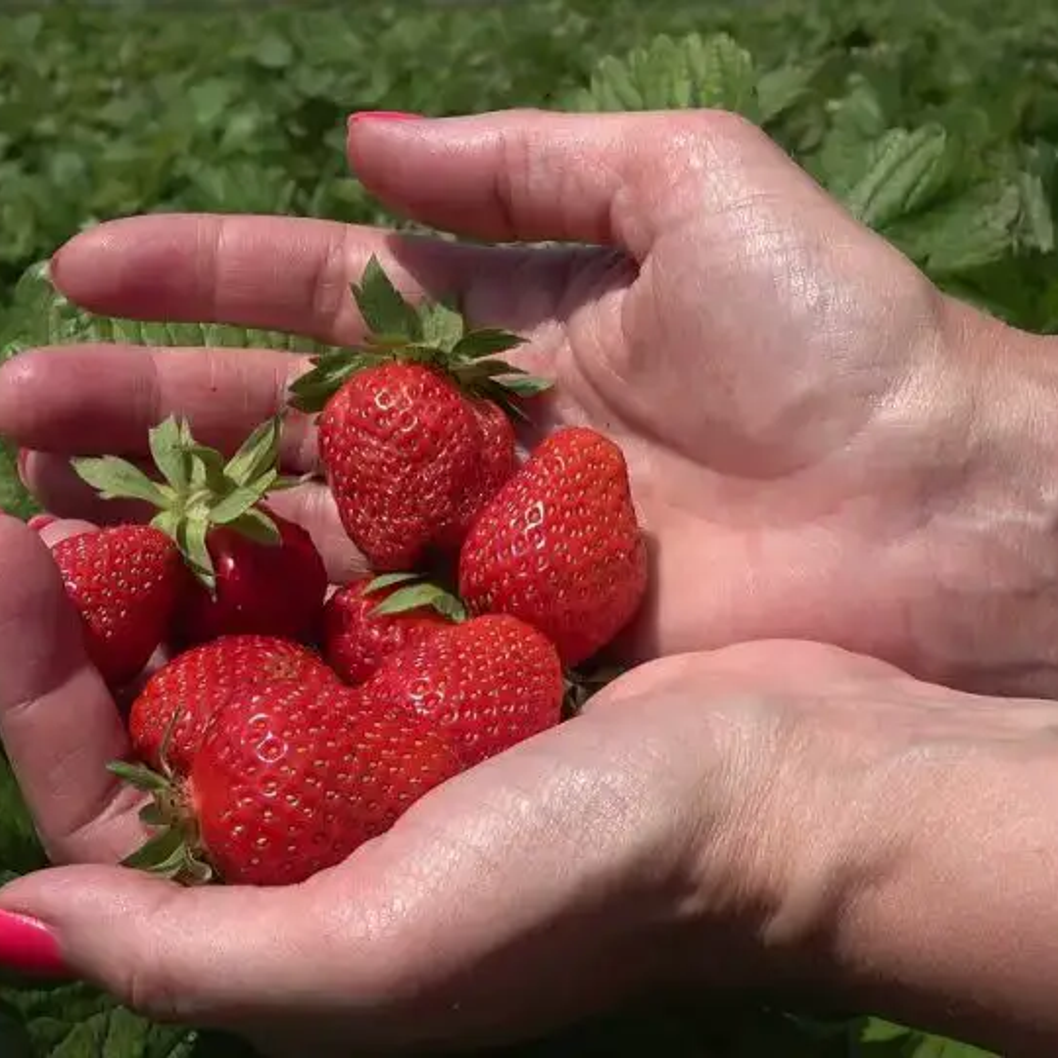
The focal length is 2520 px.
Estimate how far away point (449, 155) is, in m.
0.543
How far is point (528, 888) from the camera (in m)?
0.412
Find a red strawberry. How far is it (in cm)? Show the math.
Position in the image: (290, 784)
Edge pixels: (130, 863), (443, 737)
Size in pixels = sqrt((443 - 130)^2 + (863 - 737)^2) = 337 px
Physical size ≈ 6.0 cm
Distance = focal length * physical size / size in pixels = 2520 * 6.0 / 337 = 44.9 cm
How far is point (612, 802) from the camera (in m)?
0.421
